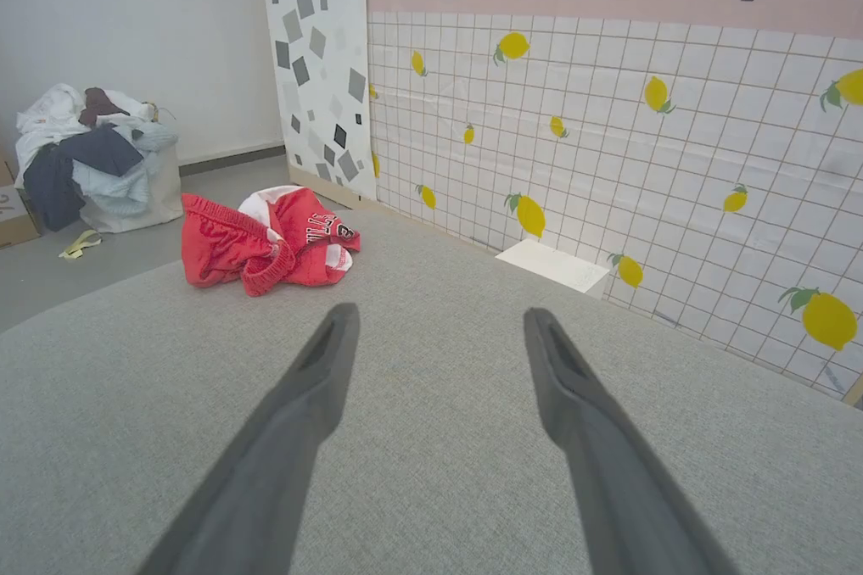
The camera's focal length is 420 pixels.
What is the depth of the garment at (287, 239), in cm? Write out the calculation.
Physical size ≈ 18.3 cm
Endpoints: (182, 247), (358, 234)
Apparent size = sqrt((358 - 182)^2 + (247 - 234)^2) = 176 px
Distance = focal length * physical size / apparent size = 420 * 18.3 / 176 = 43.7 cm
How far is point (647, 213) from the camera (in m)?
0.840
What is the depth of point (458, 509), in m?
0.241
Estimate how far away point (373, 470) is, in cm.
26.2
